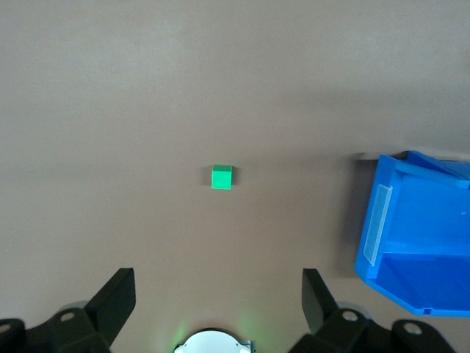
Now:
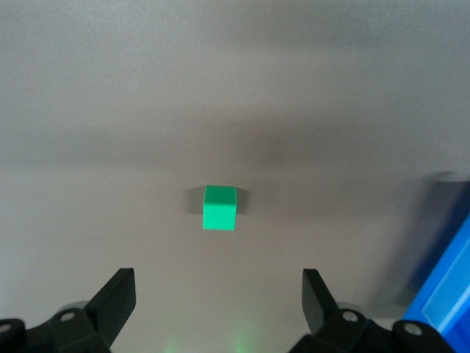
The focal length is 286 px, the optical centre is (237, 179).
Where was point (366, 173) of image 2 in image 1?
[311, 154]
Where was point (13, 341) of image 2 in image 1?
on the gripper
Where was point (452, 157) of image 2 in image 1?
[360, 143]
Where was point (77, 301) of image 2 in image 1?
[123, 260]
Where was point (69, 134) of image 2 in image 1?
[139, 133]
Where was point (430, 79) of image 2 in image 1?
[335, 97]
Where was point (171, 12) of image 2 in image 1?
[199, 68]
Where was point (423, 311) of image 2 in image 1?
[364, 253]
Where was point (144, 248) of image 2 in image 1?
[174, 212]
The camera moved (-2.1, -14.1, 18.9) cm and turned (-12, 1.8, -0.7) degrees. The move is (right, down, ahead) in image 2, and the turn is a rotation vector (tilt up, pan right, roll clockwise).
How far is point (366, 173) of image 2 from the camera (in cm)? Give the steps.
Same point in image 1: (311, 154)
Lens distortion: small
Without the rotation = (311, 154) rotated by (12, -1.8, 0.7) degrees = (305, 93)
Shift in y = 93 − 173 = -80 px
Pixels from centre = 93 − 179 = -86 px
Depth = (focal length × move down − pixels from centre × move ahead) / shift = (286 × (-14.1) − (-86) × 18.9) / (-80) = (-4032.6 − (-1625.4)) / (-80) = -2407.2 / (-80) = 30.1 cm
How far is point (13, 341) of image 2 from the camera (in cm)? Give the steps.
Same point in image 1: it moves with the camera, so can't triangulate
Depth by eye ≈ 9.4 cm
